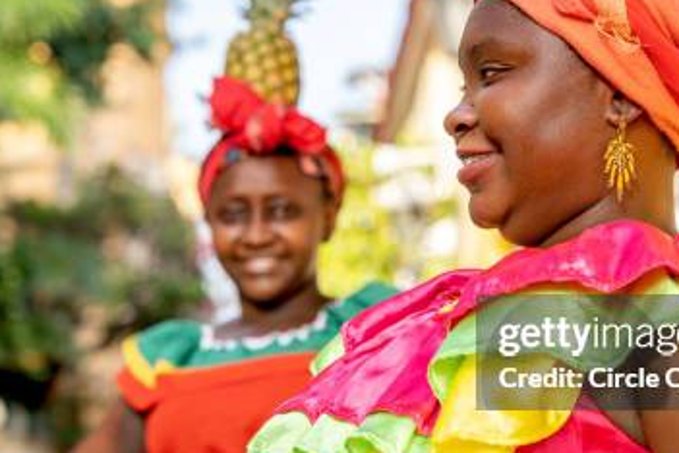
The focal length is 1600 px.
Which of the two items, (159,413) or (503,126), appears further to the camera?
(159,413)

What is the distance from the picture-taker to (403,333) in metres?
2.03

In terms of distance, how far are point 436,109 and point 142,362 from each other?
30.5ft

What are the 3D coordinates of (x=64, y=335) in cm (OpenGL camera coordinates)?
(-276, -110, -1615)

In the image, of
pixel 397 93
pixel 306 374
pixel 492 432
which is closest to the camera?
pixel 492 432

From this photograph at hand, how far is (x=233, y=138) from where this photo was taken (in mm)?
3745

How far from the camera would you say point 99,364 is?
22.3 m

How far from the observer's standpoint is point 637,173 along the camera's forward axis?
194 centimetres

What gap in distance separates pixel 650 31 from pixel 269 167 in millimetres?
1961

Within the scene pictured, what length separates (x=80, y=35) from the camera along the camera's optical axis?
1634 centimetres

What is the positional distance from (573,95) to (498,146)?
11 centimetres

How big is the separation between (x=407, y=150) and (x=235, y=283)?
6277 millimetres

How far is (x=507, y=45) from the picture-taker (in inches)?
76.2

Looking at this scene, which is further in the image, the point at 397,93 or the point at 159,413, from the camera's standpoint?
the point at 397,93

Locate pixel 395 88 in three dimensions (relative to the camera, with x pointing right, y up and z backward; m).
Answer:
(0.59, 1.45, -16.80)

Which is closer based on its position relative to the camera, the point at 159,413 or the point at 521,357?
the point at 521,357

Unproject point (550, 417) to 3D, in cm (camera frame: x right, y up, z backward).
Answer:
(24, -21, -178)

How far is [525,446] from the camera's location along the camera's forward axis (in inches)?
71.9

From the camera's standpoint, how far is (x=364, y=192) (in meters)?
10.3

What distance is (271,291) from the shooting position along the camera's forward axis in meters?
3.70

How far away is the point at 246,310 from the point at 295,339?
18 cm

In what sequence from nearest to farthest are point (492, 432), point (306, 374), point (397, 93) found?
point (492, 432), point (306, 374), point (397, 93)

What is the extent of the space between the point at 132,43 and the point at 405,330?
49.1 feet
